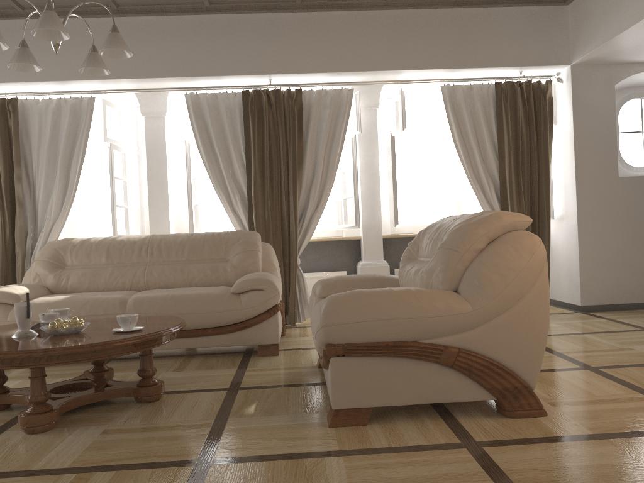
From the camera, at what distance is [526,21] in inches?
203

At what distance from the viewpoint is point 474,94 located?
5.32 m

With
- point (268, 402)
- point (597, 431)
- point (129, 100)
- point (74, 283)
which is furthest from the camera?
point (129, 100)

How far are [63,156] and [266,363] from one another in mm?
2947

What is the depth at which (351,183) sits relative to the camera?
5987 millimetres

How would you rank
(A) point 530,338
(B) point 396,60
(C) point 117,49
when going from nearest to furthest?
(A) point 530,338 < (C) point 117,49 < (B) point 396,60

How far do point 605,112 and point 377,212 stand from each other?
2315 mm

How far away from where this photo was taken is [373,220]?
18.5ft

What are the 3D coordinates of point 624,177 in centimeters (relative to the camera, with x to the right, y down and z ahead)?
(282, -60, 521)

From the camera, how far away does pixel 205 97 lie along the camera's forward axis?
5174 millimetres

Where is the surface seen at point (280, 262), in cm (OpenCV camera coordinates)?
(-38, 20, 519)

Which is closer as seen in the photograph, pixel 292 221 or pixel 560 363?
pixel 560 363

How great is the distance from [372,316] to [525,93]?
151 inches

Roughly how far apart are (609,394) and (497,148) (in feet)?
10.3

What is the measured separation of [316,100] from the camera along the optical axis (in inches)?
206

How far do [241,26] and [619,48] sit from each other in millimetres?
3287

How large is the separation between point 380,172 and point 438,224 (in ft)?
9.66

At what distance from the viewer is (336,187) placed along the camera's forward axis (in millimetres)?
6044

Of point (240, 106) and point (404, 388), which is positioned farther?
point (240, 106)

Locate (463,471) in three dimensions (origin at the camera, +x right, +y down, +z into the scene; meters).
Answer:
(0.47, 0.77, 1.87)

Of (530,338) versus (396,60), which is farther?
(396,60)

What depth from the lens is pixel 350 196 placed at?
5.54 meters

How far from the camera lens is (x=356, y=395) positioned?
7.71ft
